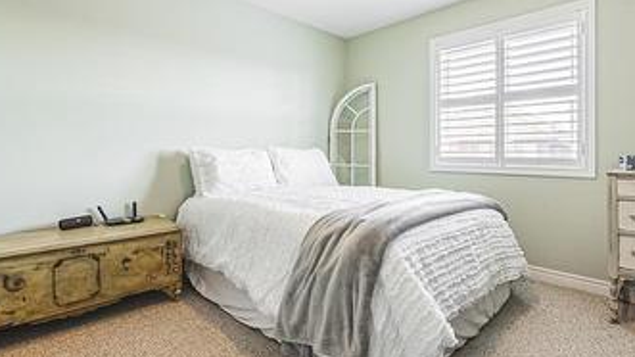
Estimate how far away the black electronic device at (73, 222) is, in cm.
232.8
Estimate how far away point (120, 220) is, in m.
2.523
